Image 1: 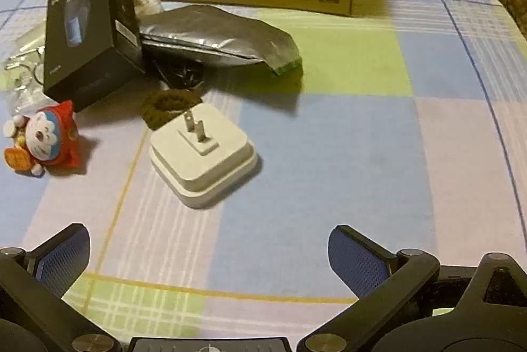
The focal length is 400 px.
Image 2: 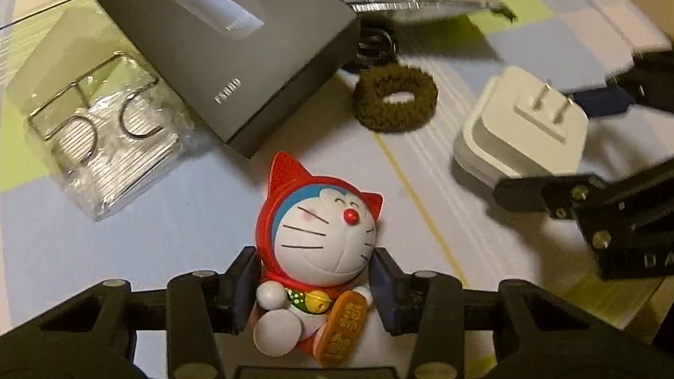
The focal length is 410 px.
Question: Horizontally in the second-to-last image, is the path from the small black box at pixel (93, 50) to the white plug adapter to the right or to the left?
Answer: right

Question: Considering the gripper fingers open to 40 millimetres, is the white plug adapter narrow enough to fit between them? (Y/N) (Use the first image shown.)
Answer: N

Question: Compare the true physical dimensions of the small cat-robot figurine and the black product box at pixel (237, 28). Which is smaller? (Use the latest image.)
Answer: the small cat-robot figurine

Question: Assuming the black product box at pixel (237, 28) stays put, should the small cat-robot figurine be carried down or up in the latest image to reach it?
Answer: up

